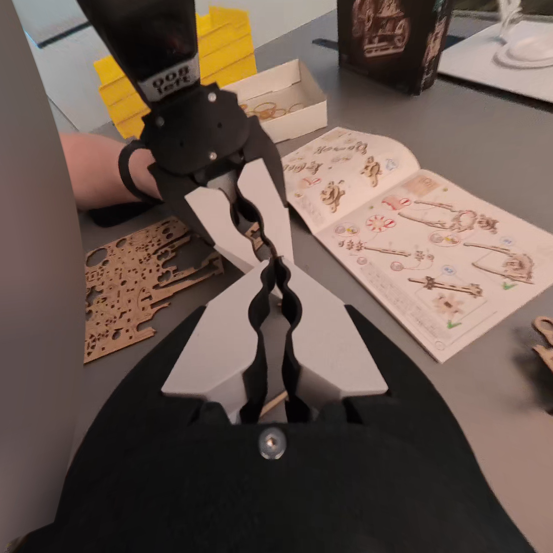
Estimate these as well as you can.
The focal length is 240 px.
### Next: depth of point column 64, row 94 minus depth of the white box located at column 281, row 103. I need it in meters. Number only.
1.584

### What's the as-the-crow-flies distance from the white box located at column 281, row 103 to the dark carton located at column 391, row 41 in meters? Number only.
0.176

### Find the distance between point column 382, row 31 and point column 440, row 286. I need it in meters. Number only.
0.374

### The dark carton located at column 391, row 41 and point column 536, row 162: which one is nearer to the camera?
point column 536, row 162

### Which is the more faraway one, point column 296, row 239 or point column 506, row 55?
point column 506, row 55

